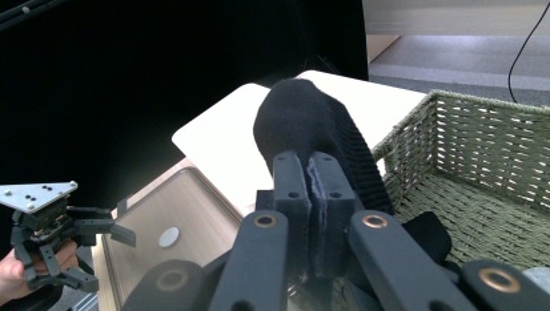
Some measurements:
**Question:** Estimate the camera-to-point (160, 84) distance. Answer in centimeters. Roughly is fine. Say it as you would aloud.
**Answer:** one hundred twenty-seven centimetres

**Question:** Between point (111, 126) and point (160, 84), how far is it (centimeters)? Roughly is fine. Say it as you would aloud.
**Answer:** twenty-seven centimetres

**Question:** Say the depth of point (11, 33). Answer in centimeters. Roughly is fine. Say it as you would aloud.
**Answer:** ninety-four centimetres

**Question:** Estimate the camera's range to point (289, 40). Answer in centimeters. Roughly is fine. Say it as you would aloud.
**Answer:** one hundred fifty-six centimetres

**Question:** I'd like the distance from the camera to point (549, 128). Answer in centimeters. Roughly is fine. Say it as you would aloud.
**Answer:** twenty-four centimetres

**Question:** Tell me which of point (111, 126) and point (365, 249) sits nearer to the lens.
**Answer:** point (365, 249)

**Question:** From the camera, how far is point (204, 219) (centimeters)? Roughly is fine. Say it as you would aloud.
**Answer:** forty-six centimetres

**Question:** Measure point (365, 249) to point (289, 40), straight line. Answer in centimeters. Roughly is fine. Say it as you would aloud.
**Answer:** one hundred sixty-three centimetres

